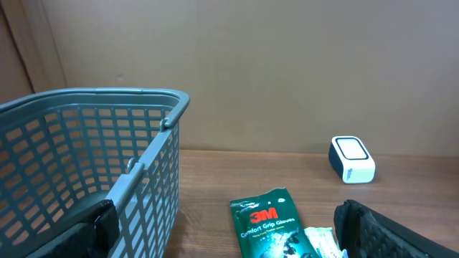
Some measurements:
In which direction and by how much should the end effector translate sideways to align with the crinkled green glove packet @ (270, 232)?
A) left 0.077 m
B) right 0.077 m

B

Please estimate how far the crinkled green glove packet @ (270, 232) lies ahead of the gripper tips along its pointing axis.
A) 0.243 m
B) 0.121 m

A

